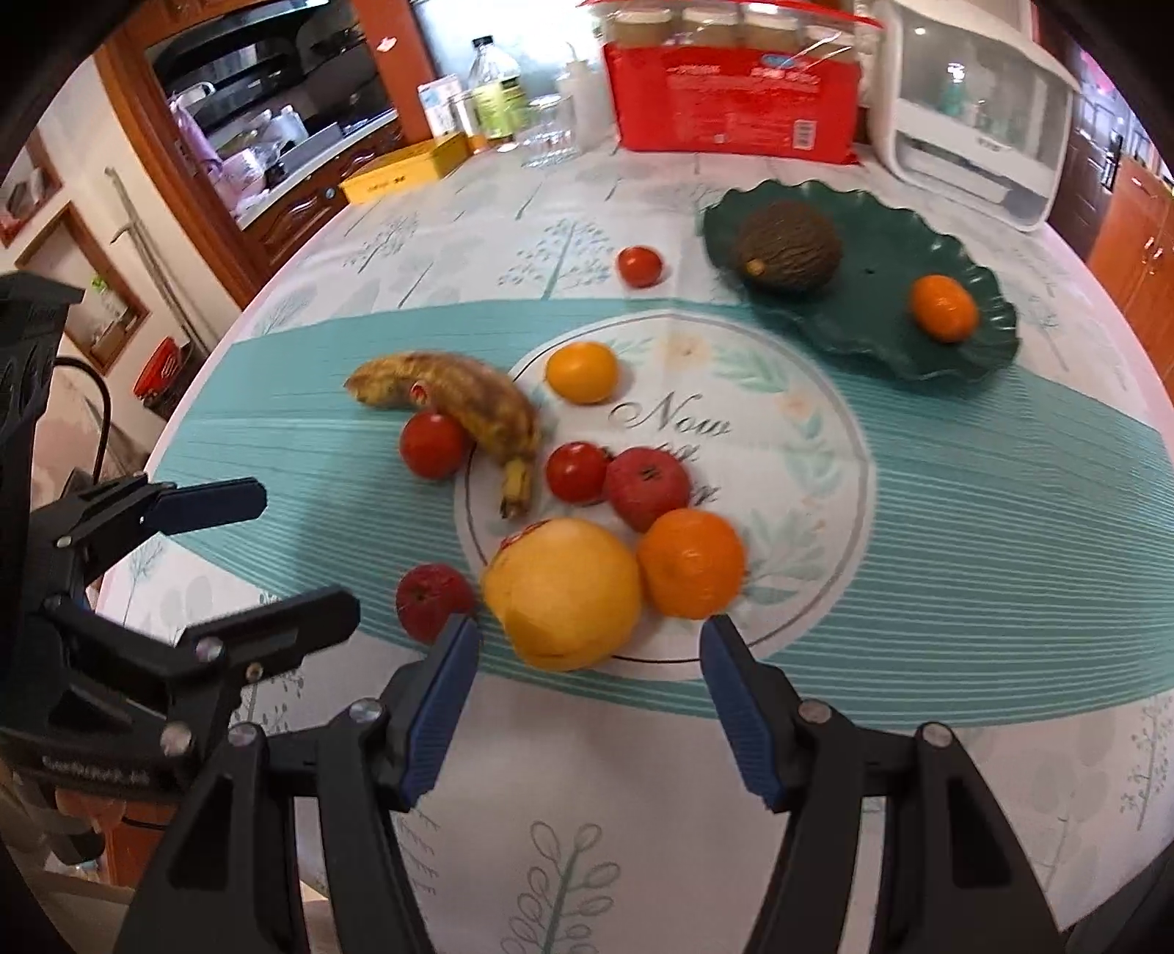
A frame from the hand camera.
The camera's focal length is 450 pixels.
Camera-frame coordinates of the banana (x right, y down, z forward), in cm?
-6.2, -5.7, 20.4
